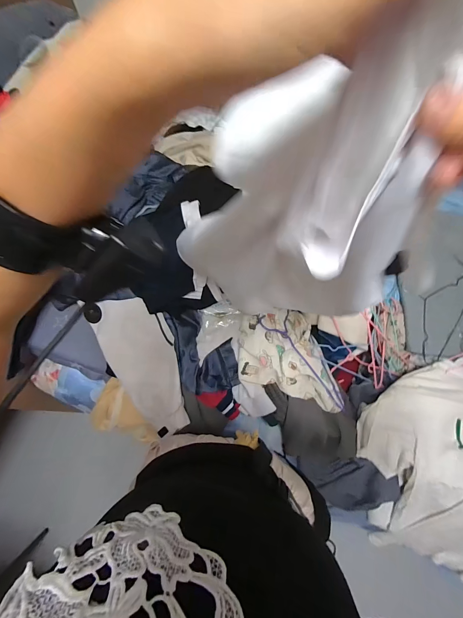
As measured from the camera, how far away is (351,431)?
0.723 metres

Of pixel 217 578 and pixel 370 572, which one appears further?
pixel 370 572

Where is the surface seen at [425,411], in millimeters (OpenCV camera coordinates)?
(484, 254, 682)

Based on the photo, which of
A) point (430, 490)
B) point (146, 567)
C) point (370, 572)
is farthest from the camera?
point (370, 572)

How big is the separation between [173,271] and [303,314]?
1.494ft

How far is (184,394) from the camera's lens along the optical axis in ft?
2.511

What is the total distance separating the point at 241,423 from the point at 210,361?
0.226 m

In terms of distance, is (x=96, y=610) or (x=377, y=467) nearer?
(x=96, y=610)

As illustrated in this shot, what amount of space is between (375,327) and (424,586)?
2.246ft

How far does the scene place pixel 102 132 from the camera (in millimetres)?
109

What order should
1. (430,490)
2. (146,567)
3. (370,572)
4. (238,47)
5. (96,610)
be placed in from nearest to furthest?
(238,47), (96,610), (146,567), (430,490), (370,572)

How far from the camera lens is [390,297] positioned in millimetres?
904

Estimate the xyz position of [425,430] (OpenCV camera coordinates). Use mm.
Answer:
(473, 296, 668)

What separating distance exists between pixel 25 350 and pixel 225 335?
0.604 metres

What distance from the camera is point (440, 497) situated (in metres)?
0.655

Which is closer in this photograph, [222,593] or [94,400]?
[222,593]

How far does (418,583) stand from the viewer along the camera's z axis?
727 mm

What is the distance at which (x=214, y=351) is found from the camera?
2.483ft

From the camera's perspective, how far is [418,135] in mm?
145

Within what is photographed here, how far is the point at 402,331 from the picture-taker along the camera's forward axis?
87.3 cm

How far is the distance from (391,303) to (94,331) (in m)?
0.946

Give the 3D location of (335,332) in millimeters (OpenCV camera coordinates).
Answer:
(298, 67, 786)

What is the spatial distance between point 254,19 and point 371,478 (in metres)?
0.898
